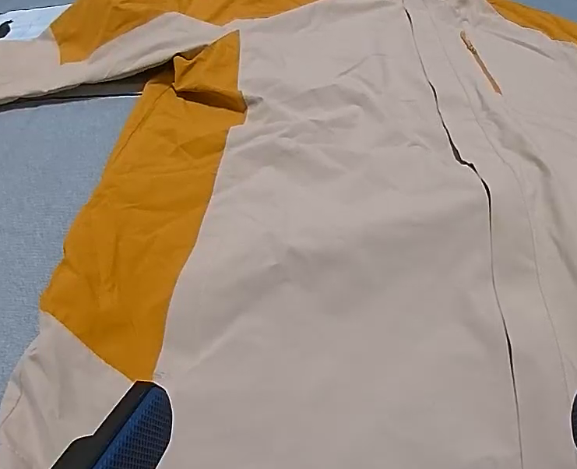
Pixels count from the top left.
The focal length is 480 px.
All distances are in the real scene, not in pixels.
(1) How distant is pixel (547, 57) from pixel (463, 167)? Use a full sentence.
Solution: The vector from pixel (463, 167) to pixel (547, 57) has a length of 0.313 m.
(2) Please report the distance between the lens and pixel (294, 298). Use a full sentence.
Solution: Relative to the camera, pixel (294, 298) sits at a depth of 0.297 m.
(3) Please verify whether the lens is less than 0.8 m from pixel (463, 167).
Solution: Yes.
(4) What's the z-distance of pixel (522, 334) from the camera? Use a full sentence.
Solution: The estimated depth of pixel (522, 334) from the camera is 0.265 m.
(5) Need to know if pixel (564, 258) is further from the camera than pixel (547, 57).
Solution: No.
